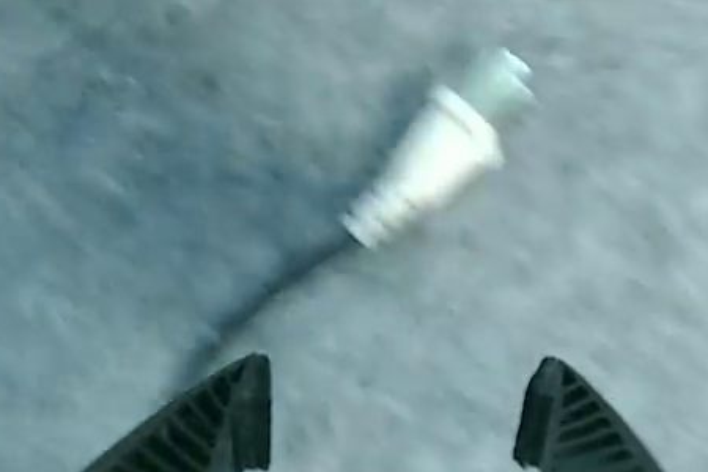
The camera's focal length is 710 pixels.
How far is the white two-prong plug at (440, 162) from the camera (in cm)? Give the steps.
Real size ≈ 5.6 cm
Edges: (386, 241), (514, 56)
Apparent size = √((514 - 386)² + (241 - 56)²) = 225 px
Distance from the camera = focal length × real size / apparent size = 710 × 5.6 / 225 = 17.7 cm
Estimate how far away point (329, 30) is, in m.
0.178
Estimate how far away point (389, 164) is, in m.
0.177
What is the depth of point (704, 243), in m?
0.173
